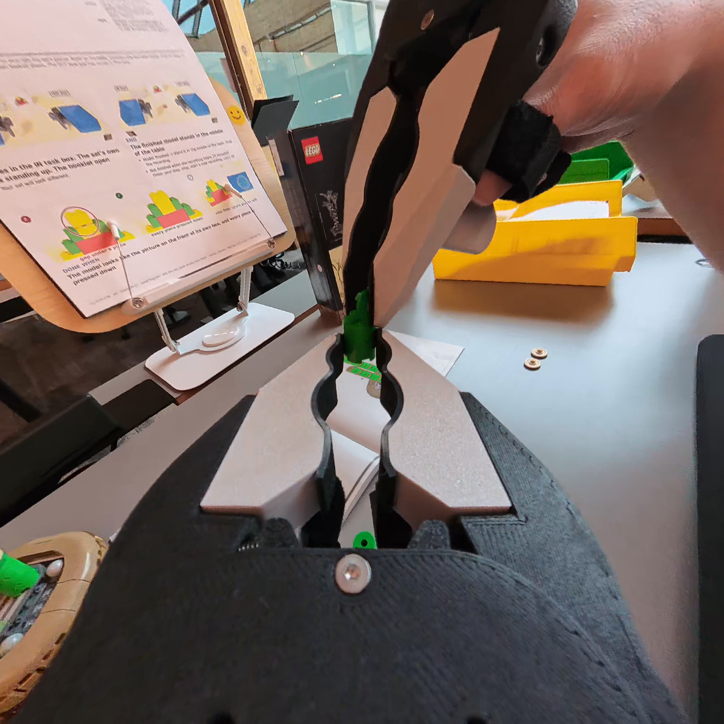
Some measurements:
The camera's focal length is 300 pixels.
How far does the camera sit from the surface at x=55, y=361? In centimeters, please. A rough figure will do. 219 cm
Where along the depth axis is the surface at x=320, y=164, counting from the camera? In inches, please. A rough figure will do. 15 in
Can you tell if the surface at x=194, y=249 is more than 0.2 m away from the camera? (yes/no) yes
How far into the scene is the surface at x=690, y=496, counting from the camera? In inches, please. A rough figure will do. 9 in
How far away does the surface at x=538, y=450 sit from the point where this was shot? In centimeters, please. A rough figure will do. 27 cm
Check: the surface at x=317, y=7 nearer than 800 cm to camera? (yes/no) yes
